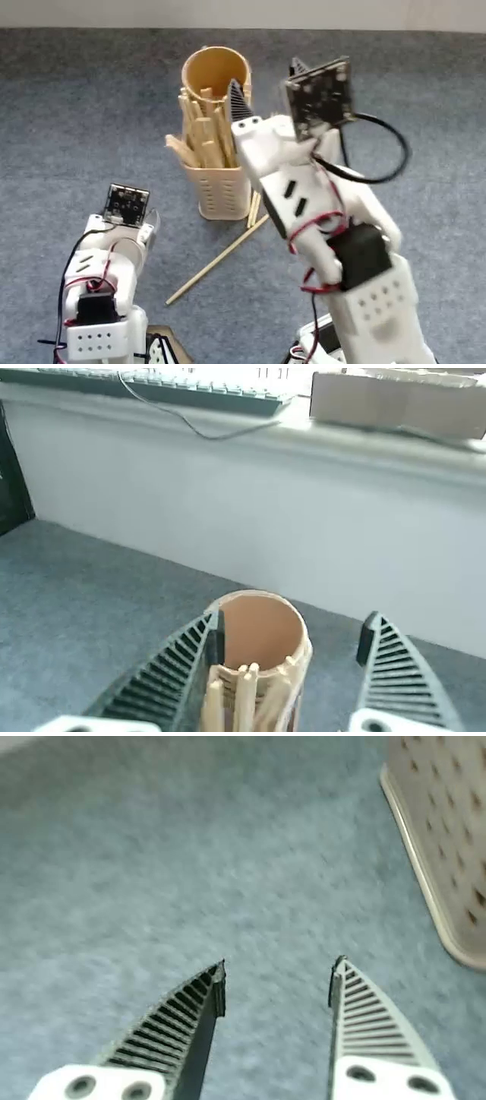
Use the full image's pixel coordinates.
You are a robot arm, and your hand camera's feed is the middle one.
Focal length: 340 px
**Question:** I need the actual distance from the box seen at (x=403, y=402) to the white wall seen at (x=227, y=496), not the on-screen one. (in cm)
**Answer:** 25.6 cm

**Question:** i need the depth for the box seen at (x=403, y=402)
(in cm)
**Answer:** 34.7 cm

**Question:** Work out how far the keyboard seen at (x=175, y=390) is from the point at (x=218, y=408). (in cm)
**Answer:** 6.2 cm

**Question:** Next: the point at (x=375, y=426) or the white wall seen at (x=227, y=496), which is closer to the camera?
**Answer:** The point at (x=375, y=426)

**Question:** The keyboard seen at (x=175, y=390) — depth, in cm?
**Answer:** 43.9 cm

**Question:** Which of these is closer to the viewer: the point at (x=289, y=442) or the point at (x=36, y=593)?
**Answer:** The point at (x=289, y=442)

